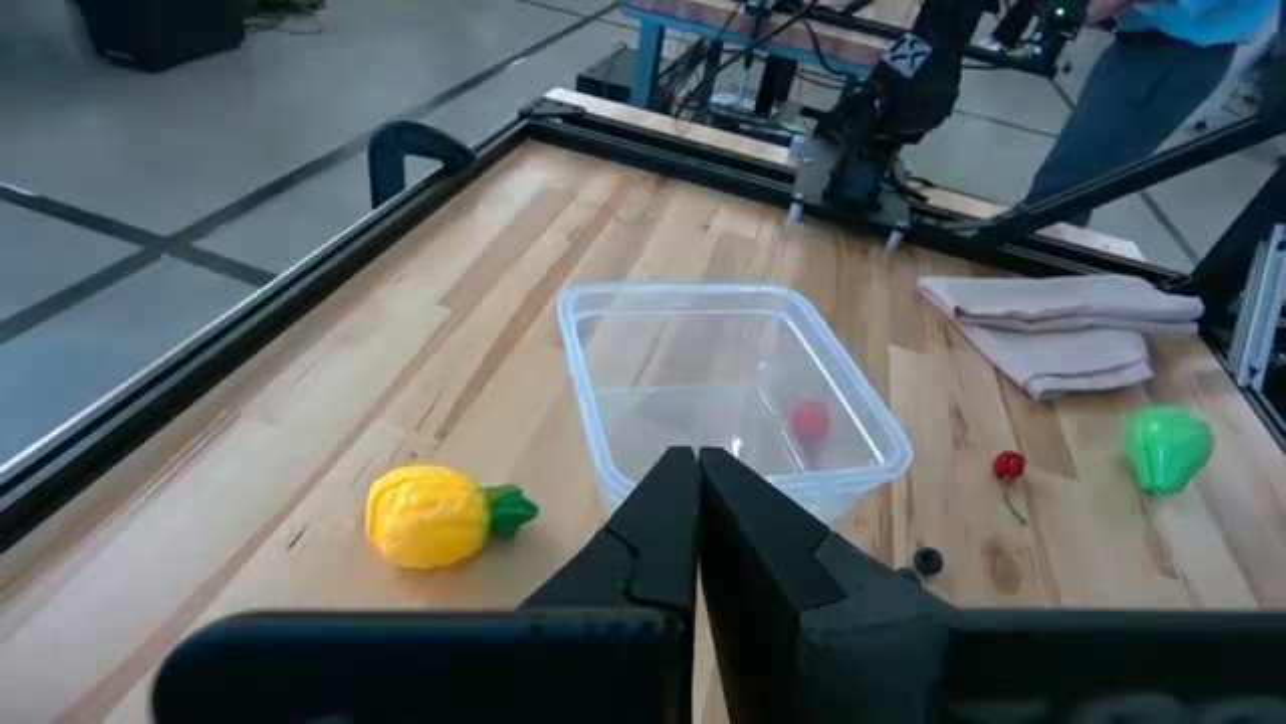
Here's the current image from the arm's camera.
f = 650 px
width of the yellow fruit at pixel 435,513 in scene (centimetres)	4
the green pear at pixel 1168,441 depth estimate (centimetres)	43
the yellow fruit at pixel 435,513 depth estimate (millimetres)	296
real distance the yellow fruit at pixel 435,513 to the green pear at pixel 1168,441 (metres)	0.47
